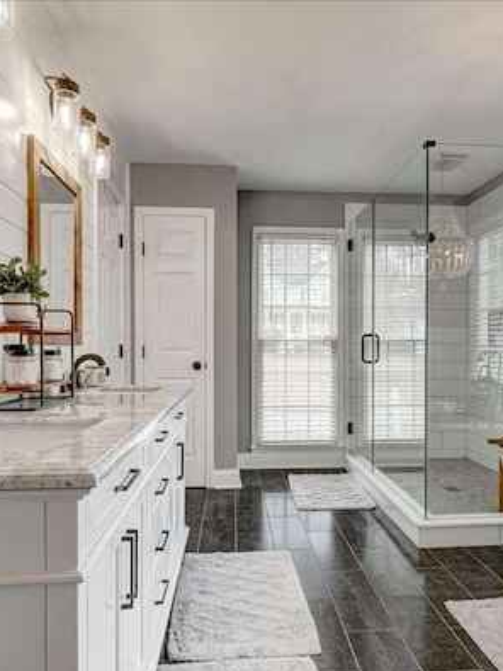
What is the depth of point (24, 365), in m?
2.08
